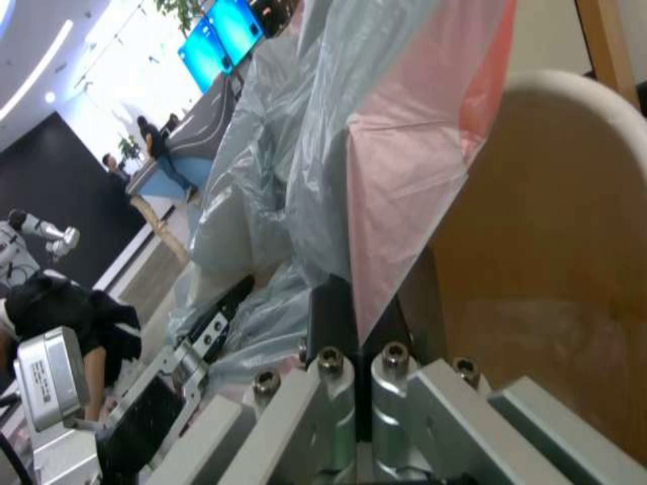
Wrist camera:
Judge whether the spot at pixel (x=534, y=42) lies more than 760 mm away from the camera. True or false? False.
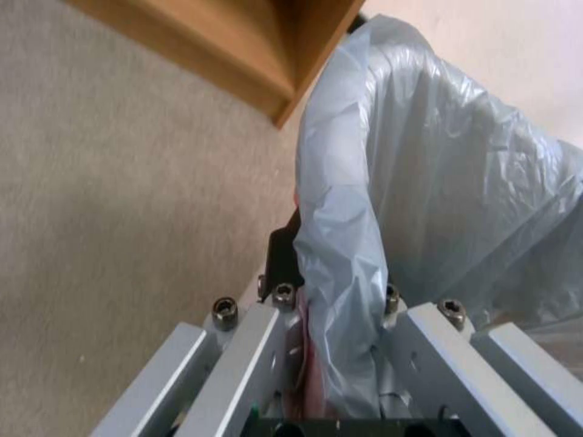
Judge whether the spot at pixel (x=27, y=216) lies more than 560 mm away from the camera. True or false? False.
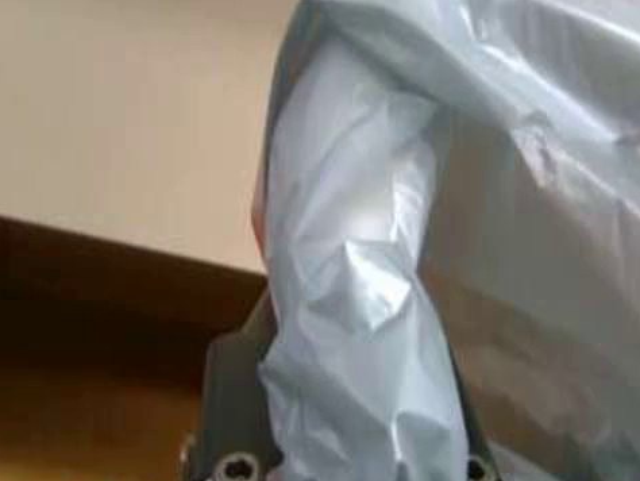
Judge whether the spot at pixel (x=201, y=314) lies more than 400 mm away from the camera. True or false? True.
